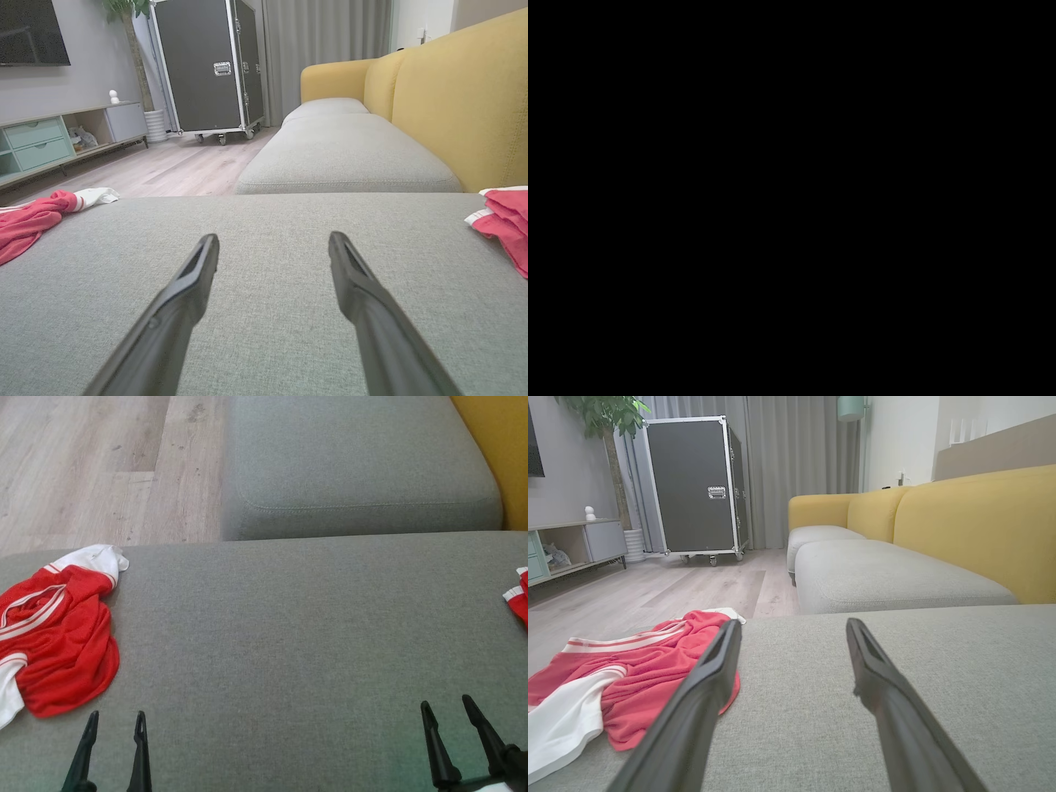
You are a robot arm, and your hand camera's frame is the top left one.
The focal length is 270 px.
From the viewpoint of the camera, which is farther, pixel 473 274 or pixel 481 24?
pixel 481 24

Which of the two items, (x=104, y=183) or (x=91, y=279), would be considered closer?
(x=91, y=279)

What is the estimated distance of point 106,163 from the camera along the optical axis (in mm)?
2621

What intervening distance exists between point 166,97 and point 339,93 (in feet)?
8.122

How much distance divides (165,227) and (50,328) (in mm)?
178

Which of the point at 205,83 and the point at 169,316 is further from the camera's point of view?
the point at 205,83

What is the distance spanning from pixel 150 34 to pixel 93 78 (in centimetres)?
123.1

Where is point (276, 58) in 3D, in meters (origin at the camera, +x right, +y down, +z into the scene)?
(0.162, -1.732, 3.489)

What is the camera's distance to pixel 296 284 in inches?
9.85

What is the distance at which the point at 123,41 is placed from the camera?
10.680 feet

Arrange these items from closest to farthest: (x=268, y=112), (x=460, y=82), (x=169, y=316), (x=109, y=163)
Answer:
(x=169, y=316), (x=460, y=82), (x=109, y=163), (x=268, y=112)

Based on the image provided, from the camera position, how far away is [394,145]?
81.2 centimetres

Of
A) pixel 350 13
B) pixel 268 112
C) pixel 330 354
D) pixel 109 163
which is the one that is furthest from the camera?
pixel 268 112

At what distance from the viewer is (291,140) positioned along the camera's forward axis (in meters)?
0.955

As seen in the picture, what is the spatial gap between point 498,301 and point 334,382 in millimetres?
160

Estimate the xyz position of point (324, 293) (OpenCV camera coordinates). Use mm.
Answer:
(54, 86, 238)

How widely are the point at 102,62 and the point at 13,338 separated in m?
3.456

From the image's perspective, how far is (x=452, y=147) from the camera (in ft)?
2.339

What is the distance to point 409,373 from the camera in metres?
0.055

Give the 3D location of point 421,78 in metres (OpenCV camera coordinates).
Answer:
(0.592, -0.449, 1.033)

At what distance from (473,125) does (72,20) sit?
337.0 cm

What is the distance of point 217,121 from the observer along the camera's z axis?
277.1 centimetres

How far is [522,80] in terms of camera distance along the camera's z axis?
0.481 metres
